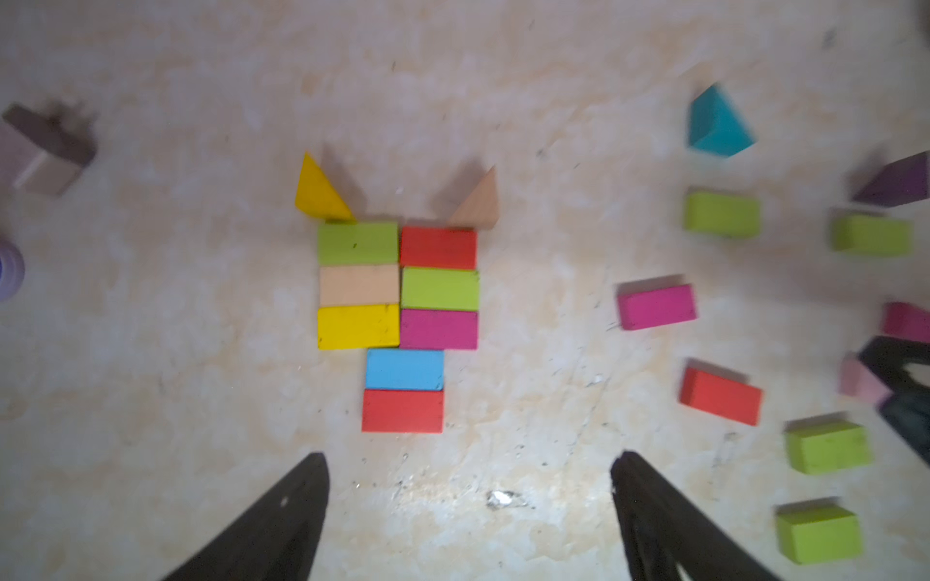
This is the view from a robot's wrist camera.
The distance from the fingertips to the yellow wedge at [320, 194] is 0.211 m.
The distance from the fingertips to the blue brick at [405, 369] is 0.162 m.
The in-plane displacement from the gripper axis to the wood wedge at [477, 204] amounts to 0.006 m right and 0.029 m up.
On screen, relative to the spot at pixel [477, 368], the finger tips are lower.
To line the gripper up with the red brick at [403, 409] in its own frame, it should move 0.050 m left and 0.101 m down.
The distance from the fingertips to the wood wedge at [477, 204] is 0.187 m.
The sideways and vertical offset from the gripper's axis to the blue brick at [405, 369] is 0.049 m left and 0.077 m down.
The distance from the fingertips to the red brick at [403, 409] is 0.164 m.
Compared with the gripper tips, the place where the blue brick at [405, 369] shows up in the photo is higher.
